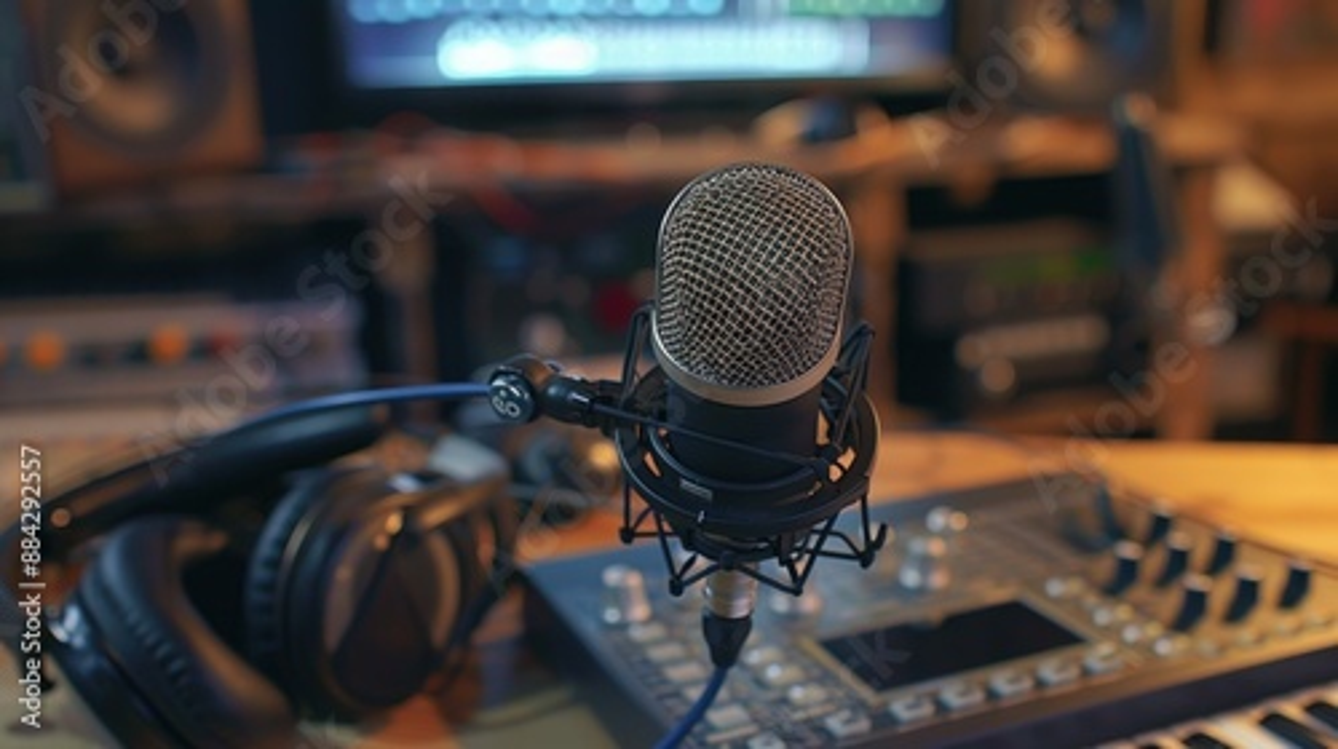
Find the distance between the condenser microphone seen at (x=737, y=394) and the camera. Measure in centimeters.
Answer:
58.0
From the camera, how far is the headphone ear cup seen at (x=349, y=595) (centimeters)?
Answer:
70.5
what is distance of the headphone ear cushion seen at (x=276, y=573) to the camera
Measure in centimeters.
Answer:
70.8
Distance from the condenser microphone seen at (x=737, y=394) to the headphone ear cushion seen at (x=276, y=573) (centimeters)?
Answer:
22.6
If you measured straight from the surface at (x=1336, y=627) to the surface at (x=846, y=600) with a ruler, what would you get (centimeters)?
Answer:
19.4
Can you tell how far the microphone mesh grille seen at (x=753, y=276) is from the camera (centimeters)?
Answer:
57.3
